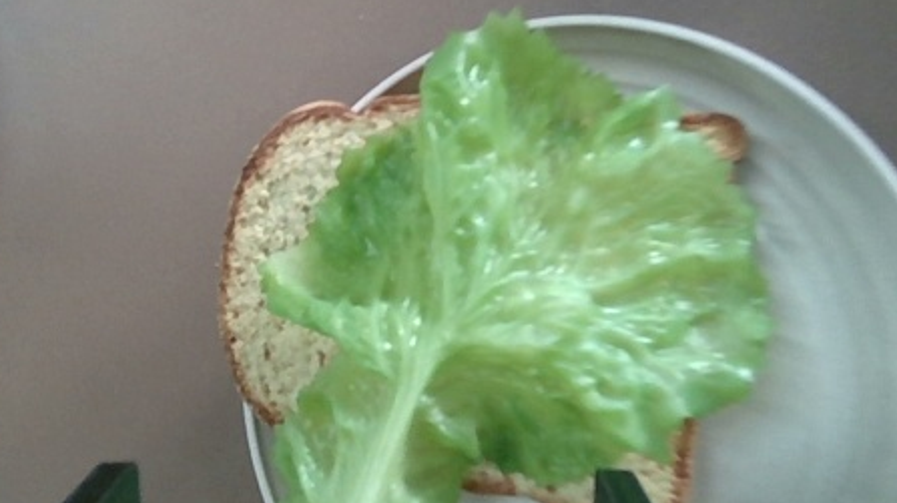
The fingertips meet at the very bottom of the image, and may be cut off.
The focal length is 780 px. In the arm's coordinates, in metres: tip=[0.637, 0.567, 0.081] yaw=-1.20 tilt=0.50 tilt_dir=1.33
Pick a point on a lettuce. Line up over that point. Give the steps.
Lettuce: at (560, 263)
Where the gripper would land: (443, 458)
Error right in the image ≈ 0.032 m
Error up in the image ≈ 0.049 m
Image right, in the arm's axes = (cos(yaw), sin(yaw)) = (cos(-1.20), sin(-1.20)) = (0.362, -0.932)
Image up, in the arm's axes = (-sin(yaw), cos(yaw)) = (0.932, 0.362)
Move = error right × image right + error up × image up = 0.032 × (0.362, -0.932) + 0.049 × (0.932, 0.362) = (0.057, -0.012) m
New position = tip + move = (0.637, 0.567) + (0.057, -0.012) = (0.694, 0.555) m
Length of the move = √(0.057² + (-0.012)²) = 0.058 m
Lined up to begin with (within 0.02 m)? 0.058 ≥ 0.02, so no
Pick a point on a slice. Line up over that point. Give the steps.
Slice: at (265, 201)
Where the gripper would land: (443, 458)
Error right in the image ≈ -0.054 m
Error up in the image ≈ 0.070 m
Image right, in the arm's axes = (cos(yaw), sin(yaw)) = (cos(-1.20), sin(-1.20)) = (0.362, -0.932)
Image up, in the arm's axes = (-sin(yaw), cos(yaw)) = (0.932, 0.362)
Move = error right × image right + error up × image up = -0.054 × (0.362, -0.932) + 0.070 × (0.932, 0.362) = (0.046, 0.076) m
New position = tip + move = (0.637, 0.567) + (0.046, 0.076) = (0.683, 0.643) m
Length of the move = √(0.046² + 0.076²) = 0.089 m
Lined up to begin with (within 0.02 m)? 0.089 ≥ 0.02, so no
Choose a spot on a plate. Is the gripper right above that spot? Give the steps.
Plate: at (861, 403)
Where the gripper would land: (443, 458)
Error right in the image ≈ 0.099 m
Error up in the image ≈ 0.012 m
Image right, in the arm's axes = (cos(yaw), sin(yaw)) = (cos(-1.20), sin(-1.20)) = (0.362, -0.932)
Image up, in the arm's axes = (-sin(yaw), cos(yaw)) = (0.932, 0.362)
Move = error right × image right + error up × image up = 0.099 × (0.362, -0.932) + 0.012 × (0.932, 0.362) = (0.047, -0.088) m
New position = tip + move = (0.637, 0.567) + (0.047, -0.088) = (0.684, 0.479) m
Length of the move = √(0.047² + (-0.088)²) = 0.100 m
Lined up (within 0.02 m)? 0.100 ≥ 0.02, so no
